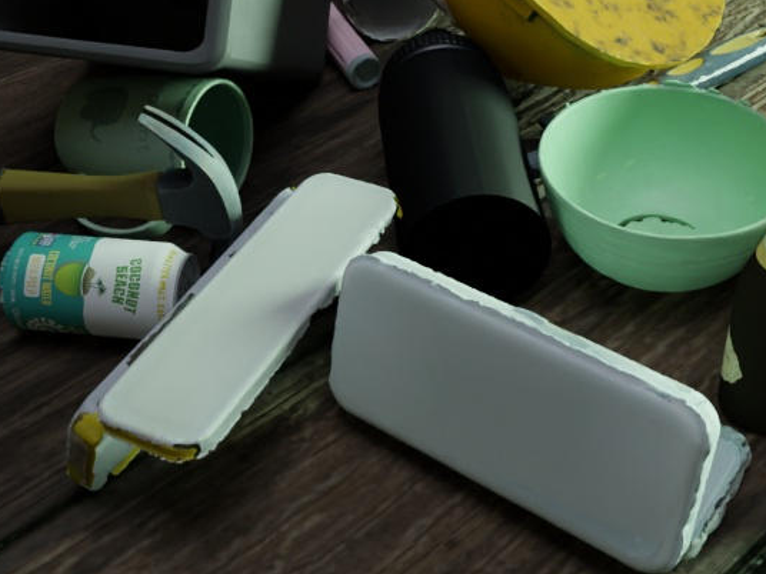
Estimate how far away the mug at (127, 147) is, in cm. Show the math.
Edge pixels: (55, 150), (252, 150)
Real size across the view ≈ 12.4 cm
Size in pixels = 252 - 55 = 197 px
Focal length ≈ 1310 px
Distance from the camera = focal length * real size / size in pixels = 1310 * 12.4 / 197 = 82.5 cm
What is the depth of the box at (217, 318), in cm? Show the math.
Edge pixels: (375, 185), (88, 488)
Real size across the view ≈ 21.8 cm
Size in pixels = sqrt((375 - 88)^2 + (488 - 185)^2) = 417 px
Distance from the camera = focal length * real size / size in pixels = 1310 * 21.8 / 417 = 68.5 cm
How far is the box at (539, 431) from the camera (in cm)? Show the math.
Edge pixels: (337, 314), (725, 511)
Real size across the view ≈ 22.3 cm
Size in pixels = sqrt((725 - 337)^2 + (511 - 314)^2) = 435 px
Distance from the camera = focal length * real size / size in pixels = 1310 * 22.3 / 435 = 67.2 cm
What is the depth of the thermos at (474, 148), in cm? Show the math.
Edge pixels: (425, 30), (507, 302)
Real size across the view ≈ 17.6 cm
Size in pixels = sqrt((507 - 425)^2 + (302 - 30)^2) = 284 px
Distance from the camera = focal length * real size / size in pixels = 1310 * 17.6 / 284 = 81.2 cm
